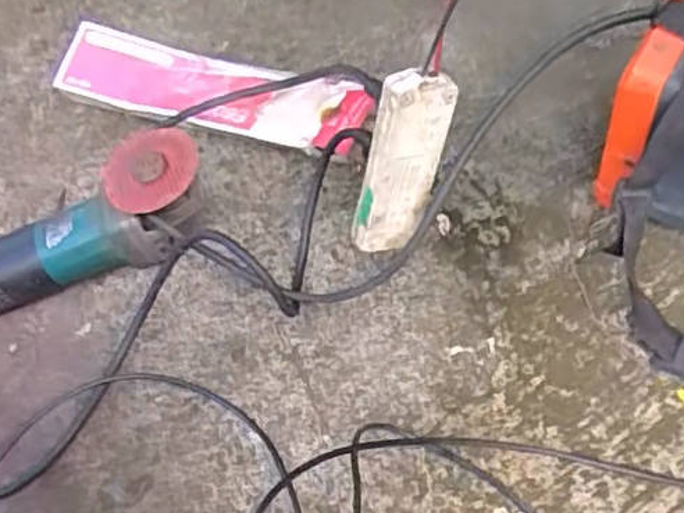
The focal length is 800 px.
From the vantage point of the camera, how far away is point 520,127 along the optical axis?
2.444ft

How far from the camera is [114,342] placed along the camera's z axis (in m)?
0.710

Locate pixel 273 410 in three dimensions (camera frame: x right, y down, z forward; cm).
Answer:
(-5.7, 12.7, 64.3)

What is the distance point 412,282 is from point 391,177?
4.76 inches

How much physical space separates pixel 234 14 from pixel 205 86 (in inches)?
5.10

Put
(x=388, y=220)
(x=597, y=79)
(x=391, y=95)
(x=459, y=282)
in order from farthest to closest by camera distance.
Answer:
(x=597, y=79) → (x=459, y=282) → (x=388, y=220) → (x=391, y=95)

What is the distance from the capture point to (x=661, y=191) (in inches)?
24.19

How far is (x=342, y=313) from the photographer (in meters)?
0.682

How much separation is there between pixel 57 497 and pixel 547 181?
19.49 inches

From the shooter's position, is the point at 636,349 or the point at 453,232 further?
the point at 453,232

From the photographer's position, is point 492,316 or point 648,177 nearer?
point 648,177

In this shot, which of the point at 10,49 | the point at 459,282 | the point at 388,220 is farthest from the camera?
the point at 10,49

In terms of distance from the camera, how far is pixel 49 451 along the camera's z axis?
0.660 m

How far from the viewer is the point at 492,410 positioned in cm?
61.2

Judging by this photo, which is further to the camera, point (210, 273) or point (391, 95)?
point (210, 273)

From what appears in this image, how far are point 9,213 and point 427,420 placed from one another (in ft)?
1.588

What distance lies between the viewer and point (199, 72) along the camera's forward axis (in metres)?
0.819

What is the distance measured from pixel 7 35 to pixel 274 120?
0.379 metres

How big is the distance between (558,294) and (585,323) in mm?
32

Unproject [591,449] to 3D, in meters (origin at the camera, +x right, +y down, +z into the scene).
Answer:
(0.181, 0.142, 0.585)

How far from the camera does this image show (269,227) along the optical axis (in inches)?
29.30

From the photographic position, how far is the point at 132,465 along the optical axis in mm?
644

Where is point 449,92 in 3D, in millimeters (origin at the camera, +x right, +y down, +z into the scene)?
(72, -109, 565)
